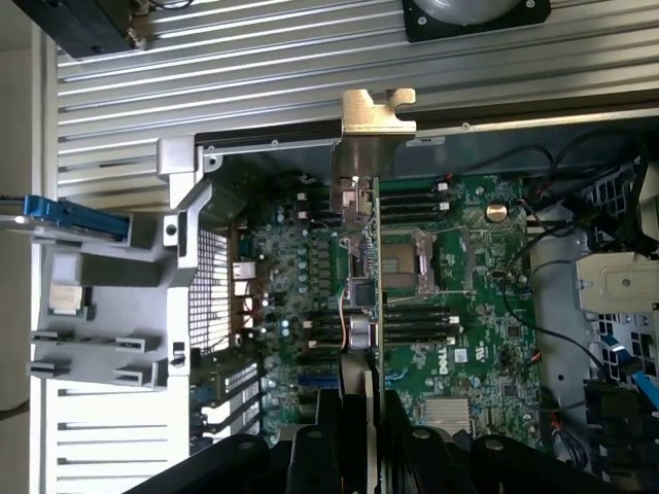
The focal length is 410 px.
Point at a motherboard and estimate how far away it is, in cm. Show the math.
Location: (312, 267)
Edges: (238, 311), (532, 311)
Size in the image = 532 - 238 = 294 px
Real size: about 30.2 cm
Depth = focal length * real size / size in the image = 410 * 30.2 / 294 = 42.1 cm
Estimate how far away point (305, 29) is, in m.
0.493
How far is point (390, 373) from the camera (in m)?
0.418
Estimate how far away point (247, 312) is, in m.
0.432
